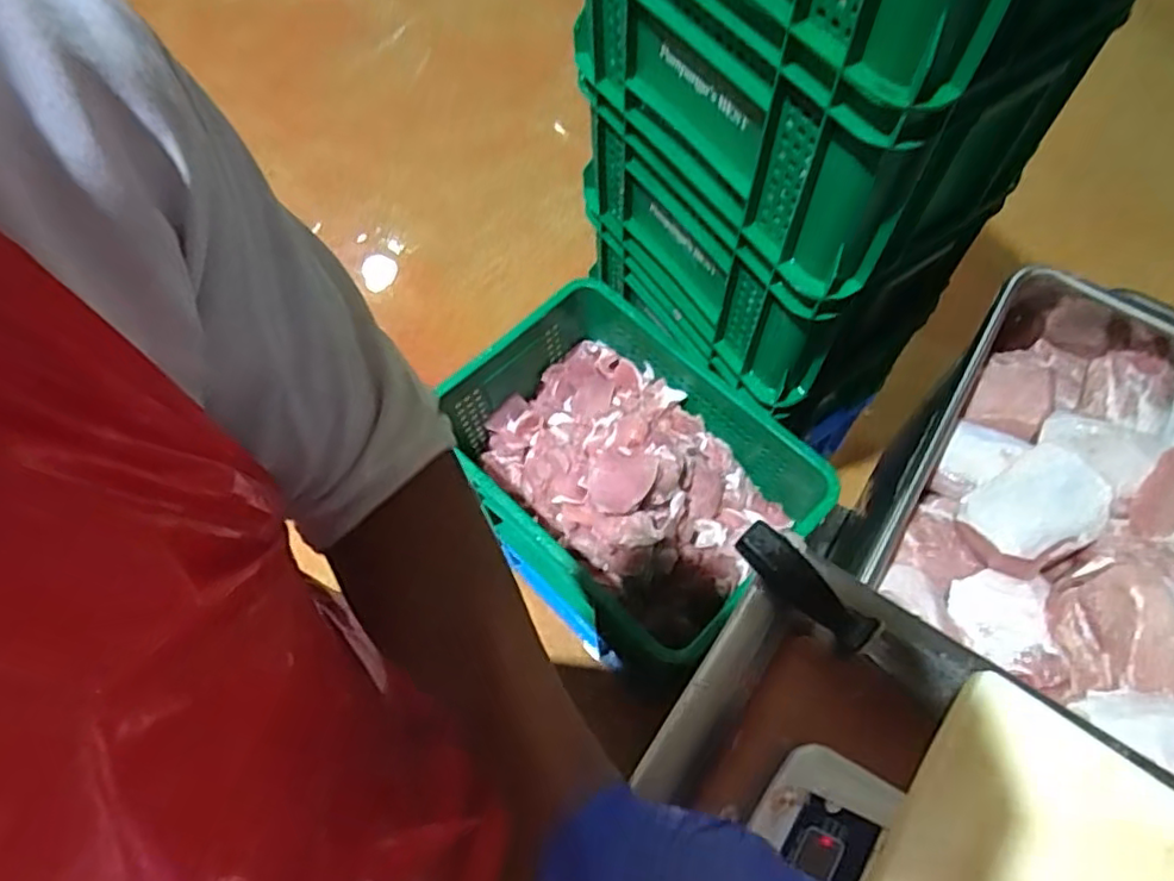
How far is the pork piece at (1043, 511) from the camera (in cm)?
77.1
